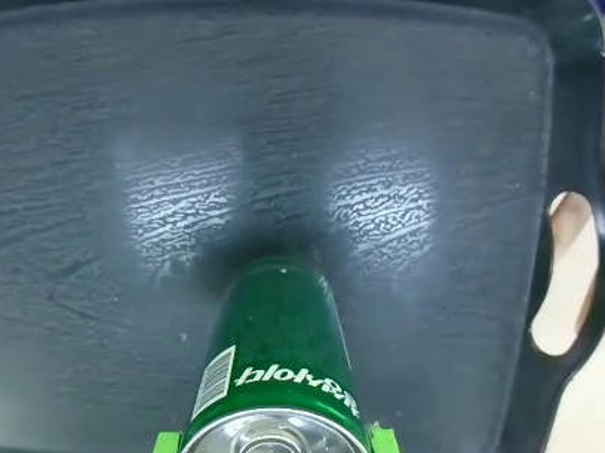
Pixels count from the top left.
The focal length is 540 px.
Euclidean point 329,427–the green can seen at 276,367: 0.03 m
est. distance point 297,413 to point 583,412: 0.51 m
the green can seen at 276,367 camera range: 0.14 m
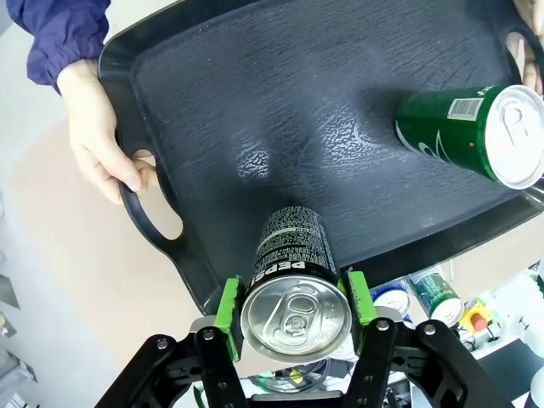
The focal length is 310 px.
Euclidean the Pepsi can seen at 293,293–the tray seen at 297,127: 0.18 m
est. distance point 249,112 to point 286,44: 0.07 m
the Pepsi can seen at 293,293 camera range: 0.13 m
